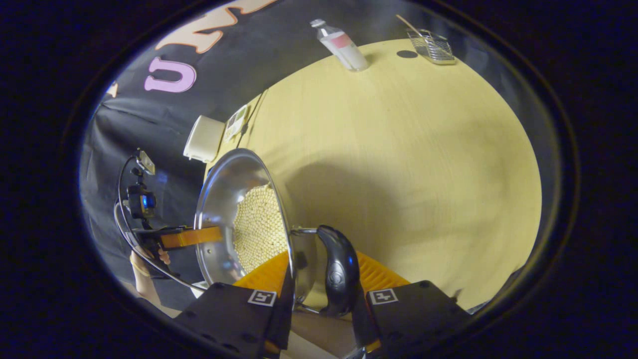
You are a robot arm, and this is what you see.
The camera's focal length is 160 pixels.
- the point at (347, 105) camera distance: 7 inches
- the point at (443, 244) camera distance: 4 inches
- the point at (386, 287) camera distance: 3 inches
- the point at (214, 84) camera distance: 12 inches
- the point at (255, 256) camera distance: 8 inches
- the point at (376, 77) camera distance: 7 inches
